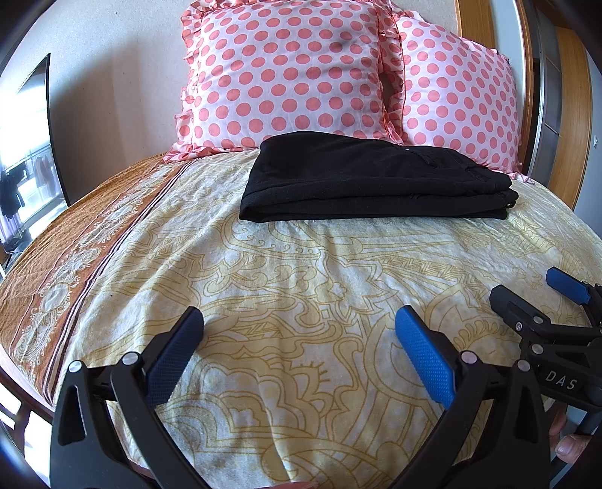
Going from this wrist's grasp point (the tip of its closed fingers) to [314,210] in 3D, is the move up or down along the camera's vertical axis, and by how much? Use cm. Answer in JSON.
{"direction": "up", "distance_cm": 6.5}

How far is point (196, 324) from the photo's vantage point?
4.00 inches

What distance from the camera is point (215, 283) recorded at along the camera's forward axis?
142 mm

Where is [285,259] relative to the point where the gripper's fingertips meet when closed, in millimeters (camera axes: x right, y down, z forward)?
(-10, -25, 30)

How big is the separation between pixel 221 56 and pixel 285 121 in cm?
22.2

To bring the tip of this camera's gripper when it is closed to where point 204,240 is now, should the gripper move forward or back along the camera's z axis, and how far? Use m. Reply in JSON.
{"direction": "forward", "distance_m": 0.044}

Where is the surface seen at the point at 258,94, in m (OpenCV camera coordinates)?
(-0.083, -0.299, 0.383)

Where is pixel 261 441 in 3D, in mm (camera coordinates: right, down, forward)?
(-16, 80, 68)

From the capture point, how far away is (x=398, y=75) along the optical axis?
1.370 feet

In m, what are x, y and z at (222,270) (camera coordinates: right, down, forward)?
(-0.053, 0.017, 0.151)

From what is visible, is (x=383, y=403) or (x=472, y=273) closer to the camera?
(x=383, y=403)

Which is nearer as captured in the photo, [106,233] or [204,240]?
[204,240]

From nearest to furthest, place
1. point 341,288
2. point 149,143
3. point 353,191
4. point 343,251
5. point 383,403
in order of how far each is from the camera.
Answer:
point 383,403 → point 341,288 → point 343,251 → point 353,191 → point 149,143

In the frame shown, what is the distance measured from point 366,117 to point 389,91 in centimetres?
16.3

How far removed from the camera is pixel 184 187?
0.283 m

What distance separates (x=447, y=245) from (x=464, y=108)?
44.0 centimetres

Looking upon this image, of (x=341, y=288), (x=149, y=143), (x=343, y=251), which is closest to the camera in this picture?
(x=341, y=288)

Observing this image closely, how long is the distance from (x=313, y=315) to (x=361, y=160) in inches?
8.36

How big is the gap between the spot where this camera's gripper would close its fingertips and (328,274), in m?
0.029

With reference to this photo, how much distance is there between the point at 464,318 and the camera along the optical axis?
10.9cm

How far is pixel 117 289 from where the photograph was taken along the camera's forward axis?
0.413 ft

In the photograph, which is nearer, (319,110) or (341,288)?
(341,288)

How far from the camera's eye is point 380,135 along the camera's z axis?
43.1 centimetres

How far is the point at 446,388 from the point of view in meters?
0.054

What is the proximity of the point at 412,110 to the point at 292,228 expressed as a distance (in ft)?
1.522

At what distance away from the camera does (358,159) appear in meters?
0.272

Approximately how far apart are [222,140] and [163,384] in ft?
1.534
